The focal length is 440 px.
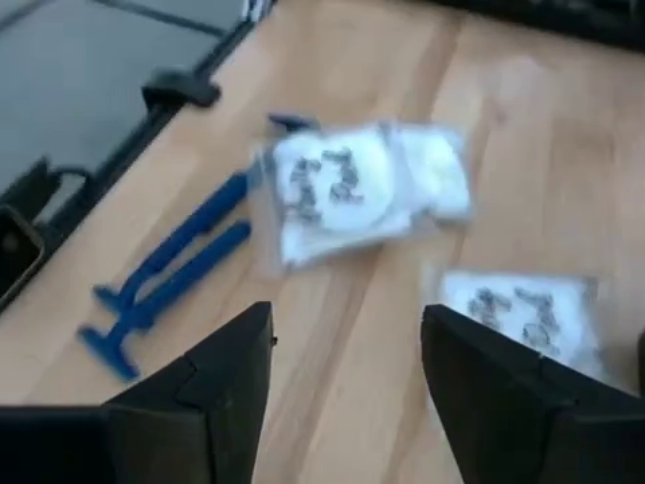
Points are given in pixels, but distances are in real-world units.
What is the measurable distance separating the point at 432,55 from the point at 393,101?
80 millimetres

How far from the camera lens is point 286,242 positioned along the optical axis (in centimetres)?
26.7

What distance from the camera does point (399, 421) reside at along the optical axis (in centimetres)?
21.5

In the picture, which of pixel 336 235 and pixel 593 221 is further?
pixel 593 221

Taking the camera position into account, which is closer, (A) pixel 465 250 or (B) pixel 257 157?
(A) pixel 465 250

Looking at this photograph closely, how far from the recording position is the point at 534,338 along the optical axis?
0.682 ft

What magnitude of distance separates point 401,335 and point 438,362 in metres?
0.151

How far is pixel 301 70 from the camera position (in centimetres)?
37.8

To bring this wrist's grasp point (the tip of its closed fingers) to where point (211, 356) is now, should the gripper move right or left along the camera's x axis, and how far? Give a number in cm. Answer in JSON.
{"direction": "left", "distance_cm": 2.5}

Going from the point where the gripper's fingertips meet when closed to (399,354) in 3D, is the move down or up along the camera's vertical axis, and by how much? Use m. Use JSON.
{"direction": "down", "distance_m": 0.041}

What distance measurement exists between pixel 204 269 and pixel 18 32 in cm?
209.4

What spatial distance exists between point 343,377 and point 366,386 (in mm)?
13

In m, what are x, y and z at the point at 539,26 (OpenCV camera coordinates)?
(0.214, -0.213, 0.436)

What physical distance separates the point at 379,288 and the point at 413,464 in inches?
3.73

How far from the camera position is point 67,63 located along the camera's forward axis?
1.641m

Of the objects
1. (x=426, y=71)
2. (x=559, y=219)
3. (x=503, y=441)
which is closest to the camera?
(x=503, y=441)

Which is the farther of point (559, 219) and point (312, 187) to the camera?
point (559, 219)

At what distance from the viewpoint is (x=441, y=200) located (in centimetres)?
27.9

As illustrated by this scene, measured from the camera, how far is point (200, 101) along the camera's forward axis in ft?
1.111

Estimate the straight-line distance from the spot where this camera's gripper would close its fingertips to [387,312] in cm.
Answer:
14.5

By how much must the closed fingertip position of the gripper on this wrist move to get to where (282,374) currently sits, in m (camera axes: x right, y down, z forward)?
(-0.027, 0.050, 0.115)

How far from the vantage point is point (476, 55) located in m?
0.405

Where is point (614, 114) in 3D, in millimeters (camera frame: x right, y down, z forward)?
(242, -105, 368)

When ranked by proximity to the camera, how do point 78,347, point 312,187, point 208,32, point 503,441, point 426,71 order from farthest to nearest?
point 208,32
point 426,71
point 312,187
point 78,347
point 503,441

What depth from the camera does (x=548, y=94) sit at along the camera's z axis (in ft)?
1.241

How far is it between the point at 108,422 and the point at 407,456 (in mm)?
202

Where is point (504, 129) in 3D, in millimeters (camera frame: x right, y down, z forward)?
(144, -89, 349)
